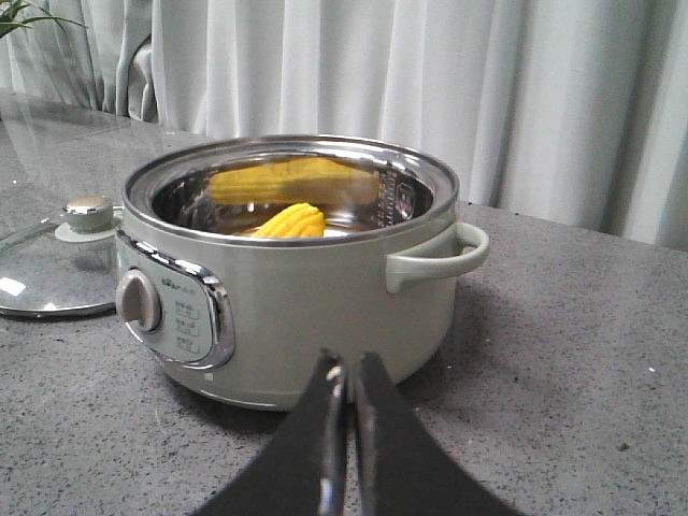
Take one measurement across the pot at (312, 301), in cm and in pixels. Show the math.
Actual size ≈ 22.5 cm
Edges: (117, 273), (466, 273)
Size in the image = 466 - 117 = 349 px
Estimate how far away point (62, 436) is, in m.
0.331
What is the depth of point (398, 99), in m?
0.742
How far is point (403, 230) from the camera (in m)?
0.305
